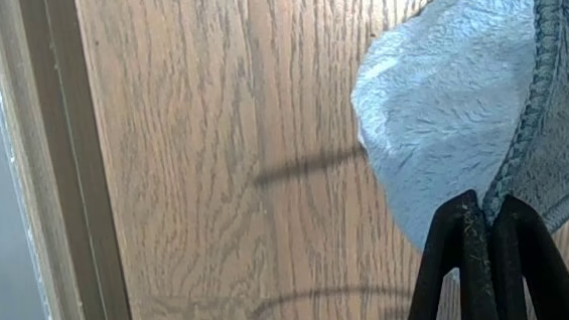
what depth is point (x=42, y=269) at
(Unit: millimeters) It's about 506 mm away.
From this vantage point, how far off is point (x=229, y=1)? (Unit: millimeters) 488 mm.
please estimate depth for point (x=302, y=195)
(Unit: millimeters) I'd estimate 521 mm.
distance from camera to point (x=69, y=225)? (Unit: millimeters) Its depth is about 514 mm.
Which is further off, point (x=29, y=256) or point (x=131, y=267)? Farther: point (x=131, y=267)
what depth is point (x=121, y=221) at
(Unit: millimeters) 569 mm or so.
